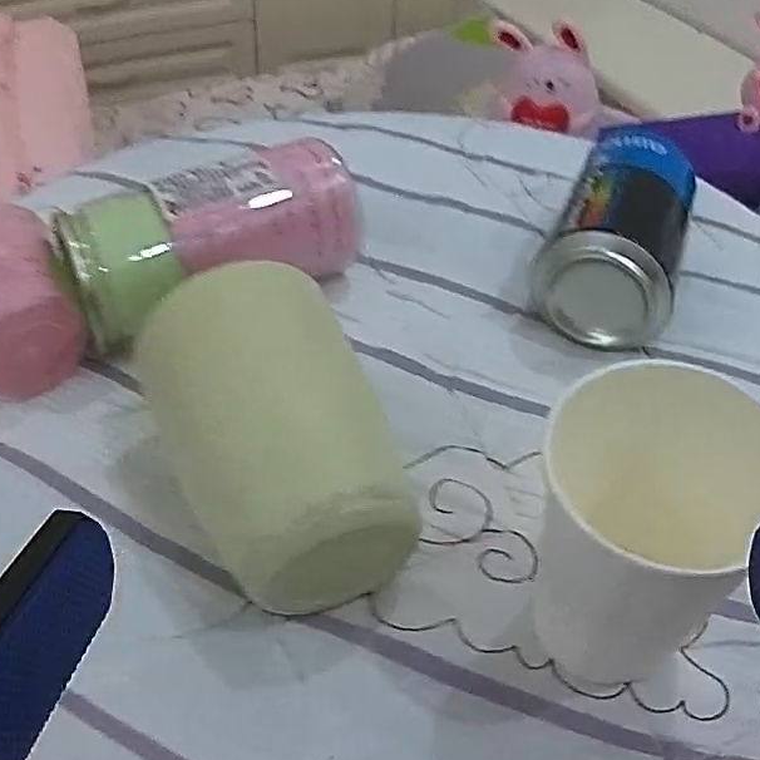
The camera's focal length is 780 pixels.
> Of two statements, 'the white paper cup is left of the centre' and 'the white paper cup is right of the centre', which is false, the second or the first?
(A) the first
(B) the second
A
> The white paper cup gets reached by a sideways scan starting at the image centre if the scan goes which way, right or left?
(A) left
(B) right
B
